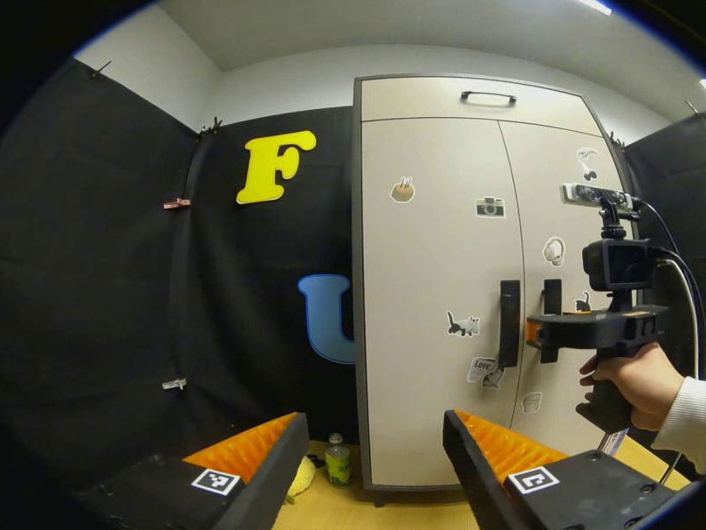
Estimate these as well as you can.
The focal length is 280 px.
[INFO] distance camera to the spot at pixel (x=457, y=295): 0.402m
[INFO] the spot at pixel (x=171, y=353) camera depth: 0.778m
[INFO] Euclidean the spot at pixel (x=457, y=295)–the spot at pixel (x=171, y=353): 0.926m
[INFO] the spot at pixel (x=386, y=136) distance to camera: 0.457m
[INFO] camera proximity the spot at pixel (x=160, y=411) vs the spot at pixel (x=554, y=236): The spot at pixel (x=554, y=236)
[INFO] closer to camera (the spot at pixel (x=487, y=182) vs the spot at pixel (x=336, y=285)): The spot at pixel (x=487, y=182)
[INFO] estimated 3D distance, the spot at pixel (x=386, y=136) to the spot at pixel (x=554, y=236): 0.354m
